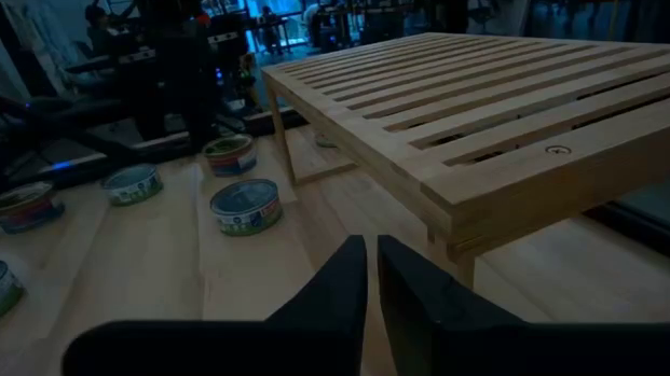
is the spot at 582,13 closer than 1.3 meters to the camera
no

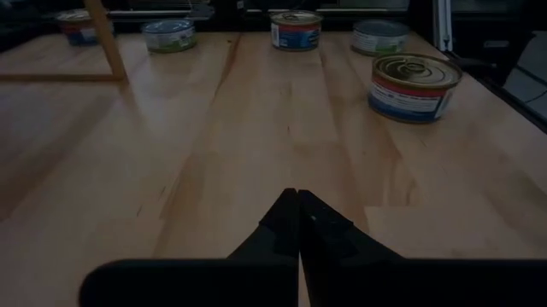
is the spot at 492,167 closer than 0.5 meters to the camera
yes

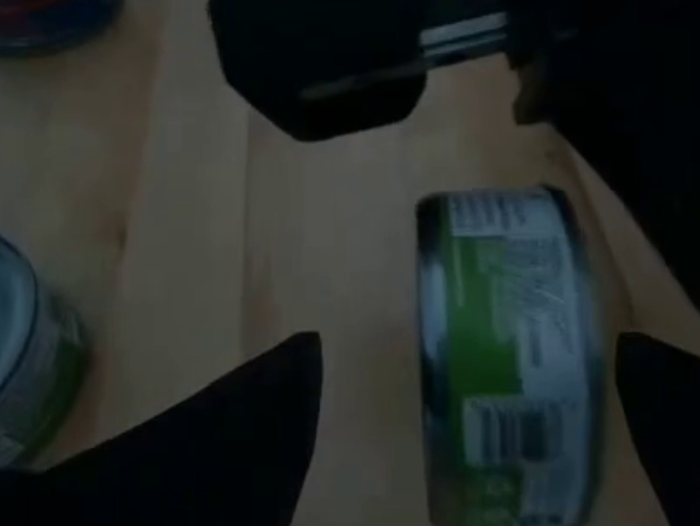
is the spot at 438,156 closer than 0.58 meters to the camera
yes

